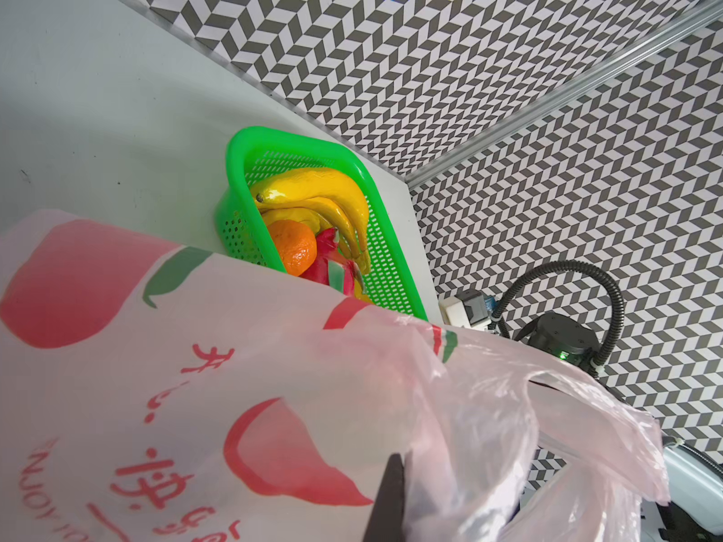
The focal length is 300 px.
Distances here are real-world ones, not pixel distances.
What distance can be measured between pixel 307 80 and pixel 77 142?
354 mm

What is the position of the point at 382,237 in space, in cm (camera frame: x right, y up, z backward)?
(4.0, 4.7, -49.9)

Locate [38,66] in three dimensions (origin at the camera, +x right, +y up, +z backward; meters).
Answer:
(-0.270, 0.159, -0.308)

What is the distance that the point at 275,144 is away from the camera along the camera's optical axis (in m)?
0.361

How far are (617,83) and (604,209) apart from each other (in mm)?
259

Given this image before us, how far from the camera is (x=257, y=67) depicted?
0.517 m

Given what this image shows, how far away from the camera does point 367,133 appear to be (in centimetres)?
70.6

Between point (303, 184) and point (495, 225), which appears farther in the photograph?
point (495, 225)

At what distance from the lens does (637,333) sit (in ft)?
1.990

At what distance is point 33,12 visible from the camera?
321mm

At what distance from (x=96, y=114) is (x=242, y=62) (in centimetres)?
24.5

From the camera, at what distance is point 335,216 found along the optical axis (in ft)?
1.397

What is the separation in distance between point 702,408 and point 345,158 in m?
0.843

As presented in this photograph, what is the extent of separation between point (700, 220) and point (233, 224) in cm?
85.5

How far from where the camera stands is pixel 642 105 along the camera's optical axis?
621 millimetres

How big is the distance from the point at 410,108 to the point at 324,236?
16.26 inches

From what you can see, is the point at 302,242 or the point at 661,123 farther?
the point at 661,123

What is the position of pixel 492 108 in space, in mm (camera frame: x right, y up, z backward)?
(317, 358, -720)

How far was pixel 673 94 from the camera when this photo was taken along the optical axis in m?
0.592

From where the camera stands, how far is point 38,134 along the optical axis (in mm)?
288

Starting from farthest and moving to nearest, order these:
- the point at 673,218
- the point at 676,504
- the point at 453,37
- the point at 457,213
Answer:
1. the point at 457,213
2. the point at 673,218
3. the point at 453,37
4. the point at 676,504

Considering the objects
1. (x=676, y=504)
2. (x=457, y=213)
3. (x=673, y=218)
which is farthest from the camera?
(x=457, y=213)
